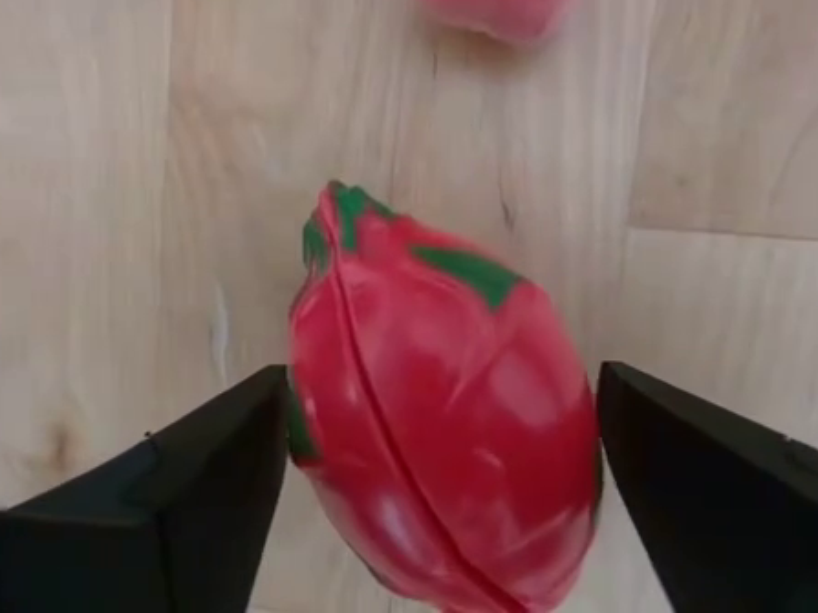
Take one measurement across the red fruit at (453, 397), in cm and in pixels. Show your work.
Real span ≈ 4.3 cm
Edge pixels: (295, 397), (591, 397)
Span in the image = 591 − 295 = 296 px
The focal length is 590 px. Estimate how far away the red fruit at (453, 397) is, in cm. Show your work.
Distance = focal length × real span / span in the image = 590 × 4.3 / 296 = 8.6 cm
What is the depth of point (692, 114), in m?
0.113
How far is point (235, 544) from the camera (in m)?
0.078
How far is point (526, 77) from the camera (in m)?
0.115
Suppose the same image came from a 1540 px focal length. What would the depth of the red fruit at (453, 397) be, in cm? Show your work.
Distance = focal length × real span / span in the image = 1540 × 4.3 / 296 = 22.4 cm
